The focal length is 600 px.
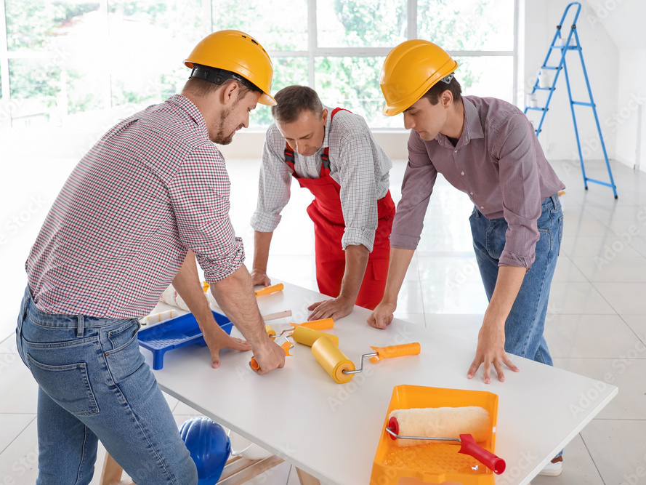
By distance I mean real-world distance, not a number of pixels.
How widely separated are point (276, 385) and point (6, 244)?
439cm

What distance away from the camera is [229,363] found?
1.67 meters

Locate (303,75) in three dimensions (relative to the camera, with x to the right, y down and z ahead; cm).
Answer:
(-30, -258, 920)

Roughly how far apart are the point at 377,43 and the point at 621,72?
343cm

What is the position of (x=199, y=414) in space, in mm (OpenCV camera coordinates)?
(-561, 783, 2701)

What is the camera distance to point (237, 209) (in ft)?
19.9

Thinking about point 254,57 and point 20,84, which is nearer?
point 254,57

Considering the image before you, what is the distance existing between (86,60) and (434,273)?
7.37m

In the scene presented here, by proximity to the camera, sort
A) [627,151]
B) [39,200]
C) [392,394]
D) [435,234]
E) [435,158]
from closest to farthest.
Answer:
[392,394]
[435,158]
[435,234]
[39,200]
[627,151]

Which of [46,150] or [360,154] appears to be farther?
[46,150]

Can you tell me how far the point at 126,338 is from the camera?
4.50ft

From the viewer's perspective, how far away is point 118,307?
1327 millimetres

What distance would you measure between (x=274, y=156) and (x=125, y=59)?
7.86 meters

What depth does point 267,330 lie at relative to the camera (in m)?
1.80

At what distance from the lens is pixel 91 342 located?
132 centimetres

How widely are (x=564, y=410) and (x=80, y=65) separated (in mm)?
9649

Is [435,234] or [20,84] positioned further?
[20,84]

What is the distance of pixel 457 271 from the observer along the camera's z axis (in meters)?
4.43

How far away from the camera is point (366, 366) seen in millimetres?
1619

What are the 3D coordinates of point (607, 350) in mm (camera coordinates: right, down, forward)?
(1488, 562, 3144)

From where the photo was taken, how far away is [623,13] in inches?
282

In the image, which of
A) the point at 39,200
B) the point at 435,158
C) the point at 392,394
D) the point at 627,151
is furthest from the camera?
the point at 627,151

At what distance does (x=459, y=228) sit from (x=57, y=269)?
15.4 ft
